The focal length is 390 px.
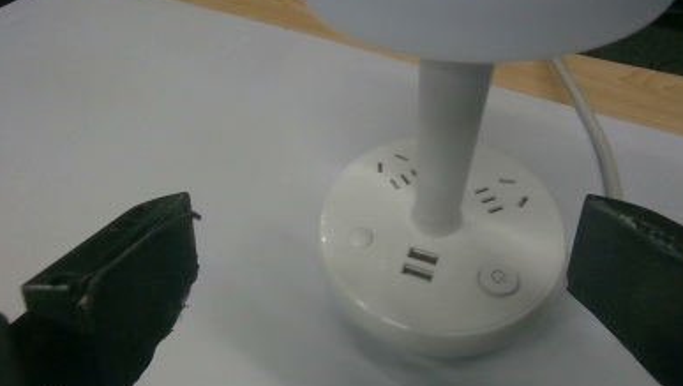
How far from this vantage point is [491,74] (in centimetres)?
12.1

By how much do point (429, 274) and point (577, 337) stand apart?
7.7 centimetres

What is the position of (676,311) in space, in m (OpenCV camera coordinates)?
(0.056, 0.020, 0.064)

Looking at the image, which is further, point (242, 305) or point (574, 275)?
point (242, 305)

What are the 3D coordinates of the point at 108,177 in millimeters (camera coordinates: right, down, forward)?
(-167, -11, 273)

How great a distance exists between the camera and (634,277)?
7.1 cm

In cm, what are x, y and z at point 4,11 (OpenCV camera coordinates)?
(-42.1, -22.7, 47.3)

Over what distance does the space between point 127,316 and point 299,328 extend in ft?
0.452

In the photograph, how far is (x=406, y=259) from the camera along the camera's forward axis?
0.582 ft

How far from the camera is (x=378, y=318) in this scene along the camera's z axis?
164 mm

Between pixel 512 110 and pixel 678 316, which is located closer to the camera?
pixel 678 316

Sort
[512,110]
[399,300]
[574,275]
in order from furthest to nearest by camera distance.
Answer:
[512,110] → [399,300] → [574,275]

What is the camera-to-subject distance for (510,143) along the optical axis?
0.255m

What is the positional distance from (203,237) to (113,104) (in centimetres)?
17.9

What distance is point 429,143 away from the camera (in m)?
0.143

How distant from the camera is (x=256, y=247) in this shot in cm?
22.5

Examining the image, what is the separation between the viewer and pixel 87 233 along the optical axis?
24.4 centimetres

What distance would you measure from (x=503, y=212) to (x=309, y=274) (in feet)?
0.346

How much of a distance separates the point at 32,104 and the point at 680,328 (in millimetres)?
445

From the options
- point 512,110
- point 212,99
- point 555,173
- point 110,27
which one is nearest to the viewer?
point 555,173

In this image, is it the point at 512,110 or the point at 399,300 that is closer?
the point at 399,300

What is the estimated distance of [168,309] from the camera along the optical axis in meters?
0.075

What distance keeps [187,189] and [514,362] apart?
21.5 centimetres
